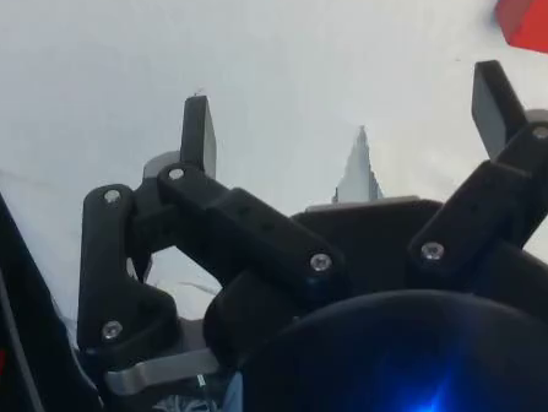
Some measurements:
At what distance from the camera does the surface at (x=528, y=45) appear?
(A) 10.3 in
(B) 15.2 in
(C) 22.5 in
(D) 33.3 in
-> (C) 22.5 in
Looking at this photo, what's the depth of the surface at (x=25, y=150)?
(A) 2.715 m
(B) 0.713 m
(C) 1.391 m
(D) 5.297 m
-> (B) 0.713 m
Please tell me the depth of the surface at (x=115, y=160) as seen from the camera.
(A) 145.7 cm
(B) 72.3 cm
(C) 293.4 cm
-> (B) 72.3 cm
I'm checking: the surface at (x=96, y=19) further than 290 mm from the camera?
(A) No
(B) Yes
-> (B) Yes
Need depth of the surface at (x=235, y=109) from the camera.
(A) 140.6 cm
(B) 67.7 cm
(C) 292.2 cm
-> (B) 67.7 cm
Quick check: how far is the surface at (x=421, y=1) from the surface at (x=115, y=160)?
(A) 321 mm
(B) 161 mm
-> (A) 321 mm
